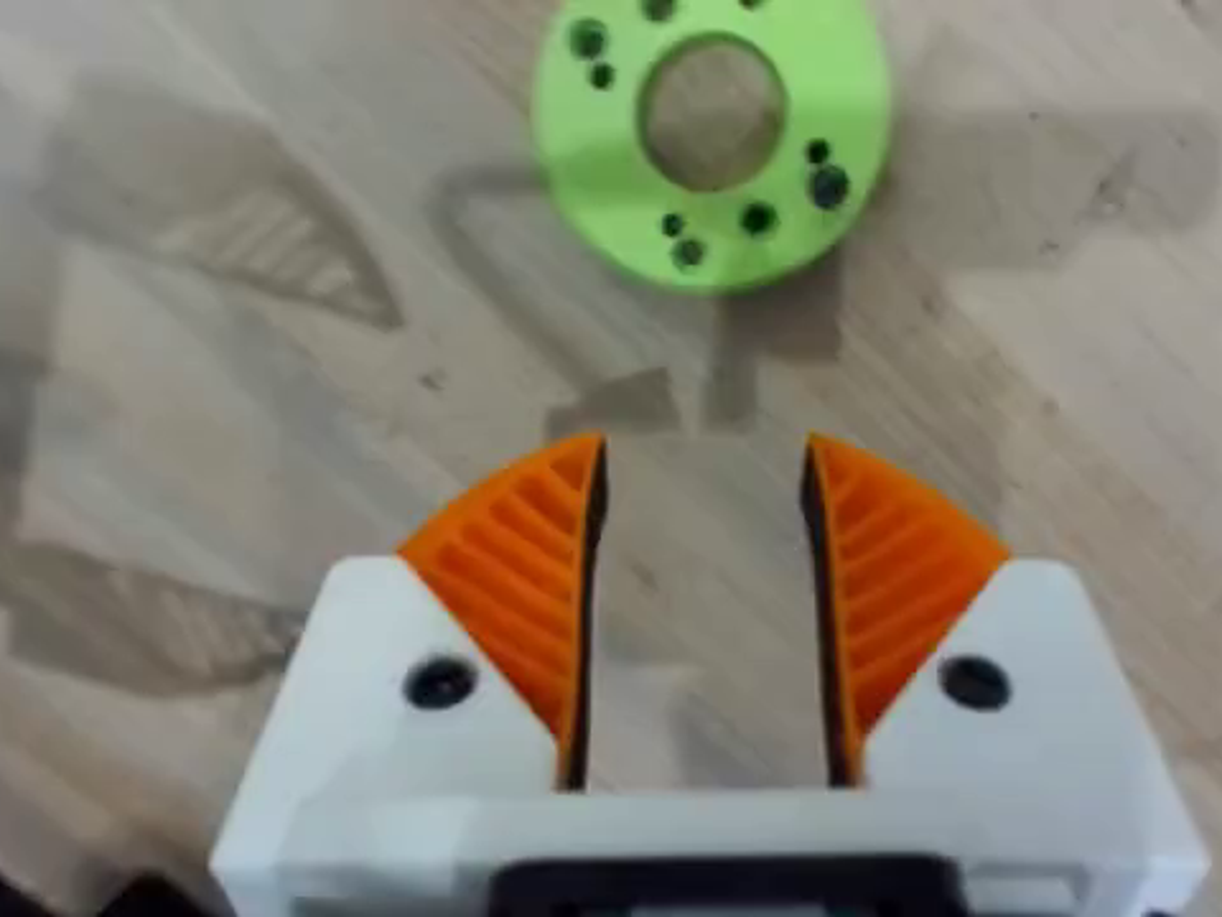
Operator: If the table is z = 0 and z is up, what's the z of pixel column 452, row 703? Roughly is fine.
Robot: Pixel column 452, row 703 is 6 in above the table.
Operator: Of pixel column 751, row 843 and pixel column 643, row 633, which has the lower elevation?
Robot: The one that's lower is pixel column 643, row 633.
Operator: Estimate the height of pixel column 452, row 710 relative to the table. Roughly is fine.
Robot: Measured up from the table, pixel column 452, row 710 is at 6 in.
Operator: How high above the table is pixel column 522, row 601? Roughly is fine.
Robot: Measured up from the table, pixel column 522, row 601 is at 6 in.
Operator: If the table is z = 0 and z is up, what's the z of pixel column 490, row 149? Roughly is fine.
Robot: Measured up from the table, pixel column 490, row 149 is at 0 in.
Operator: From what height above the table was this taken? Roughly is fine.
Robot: The camera is 10 in above the table.
